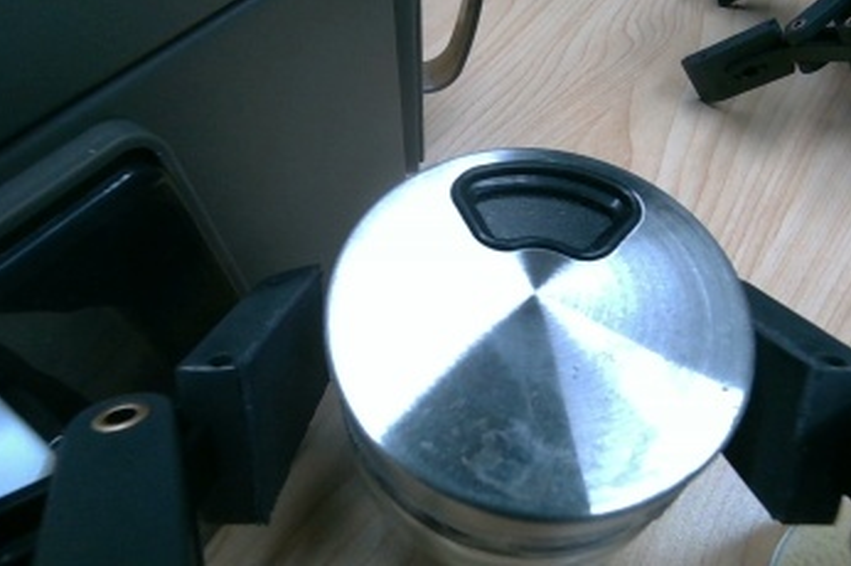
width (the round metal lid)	6 centimeters
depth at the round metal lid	7 centimeters
